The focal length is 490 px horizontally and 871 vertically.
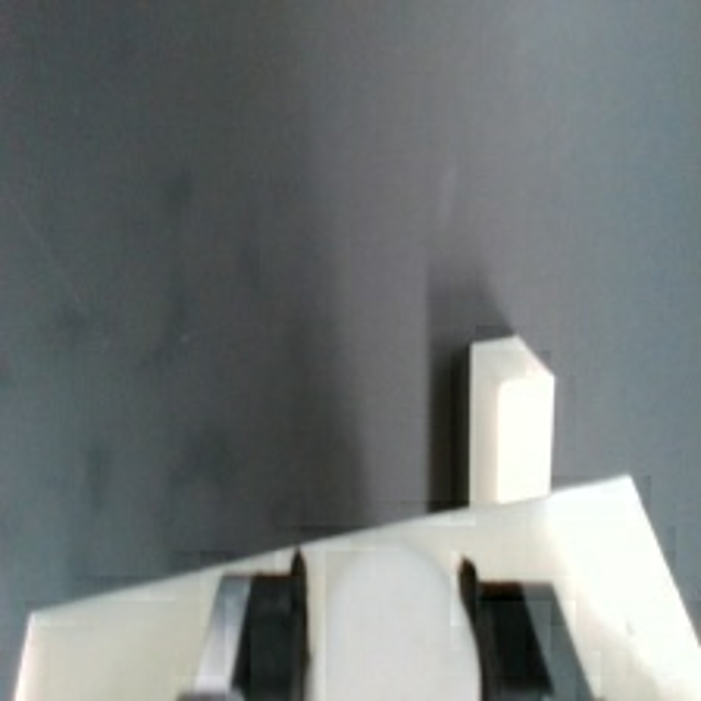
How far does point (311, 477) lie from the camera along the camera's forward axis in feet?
0.684

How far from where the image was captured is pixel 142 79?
0.171 m

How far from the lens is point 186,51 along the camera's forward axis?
6.76 inches

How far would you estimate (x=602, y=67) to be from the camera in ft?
0.646

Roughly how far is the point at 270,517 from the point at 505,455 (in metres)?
0.096

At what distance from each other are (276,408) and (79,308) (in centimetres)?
7.5

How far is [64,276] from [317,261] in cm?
9.1

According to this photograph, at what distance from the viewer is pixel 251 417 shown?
7.86 inches

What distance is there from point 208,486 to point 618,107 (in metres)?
0.188

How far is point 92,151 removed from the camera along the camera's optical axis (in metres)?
0.173

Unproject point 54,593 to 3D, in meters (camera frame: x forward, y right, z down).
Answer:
(0.199, -0.121, 0.056)

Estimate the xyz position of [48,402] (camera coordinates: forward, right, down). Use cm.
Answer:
(18.6, -11.5, 1.2)

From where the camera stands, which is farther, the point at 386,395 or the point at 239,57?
the point at 386,395

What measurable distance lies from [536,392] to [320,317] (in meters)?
0.084

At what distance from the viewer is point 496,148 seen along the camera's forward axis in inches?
7.72

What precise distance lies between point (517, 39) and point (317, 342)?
0.333ft

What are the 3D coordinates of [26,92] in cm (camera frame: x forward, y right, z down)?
(16.6, -11.0, -4.8)

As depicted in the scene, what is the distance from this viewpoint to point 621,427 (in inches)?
8.98

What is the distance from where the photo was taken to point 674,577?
9.73 inches
